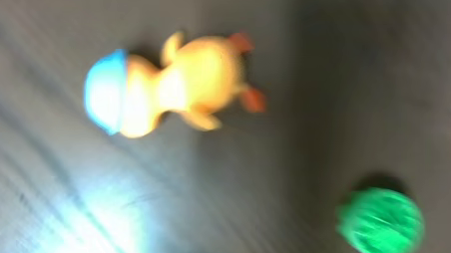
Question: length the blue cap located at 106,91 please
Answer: I make the blue cap located at 106,91 about 4.8 cm.

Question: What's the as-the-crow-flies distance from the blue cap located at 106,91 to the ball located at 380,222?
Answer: They're about 21.3 cm apart.

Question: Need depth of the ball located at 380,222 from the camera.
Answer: Approximately 23.5 cm.

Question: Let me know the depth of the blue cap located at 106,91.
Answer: Depth: 20.5 cm.

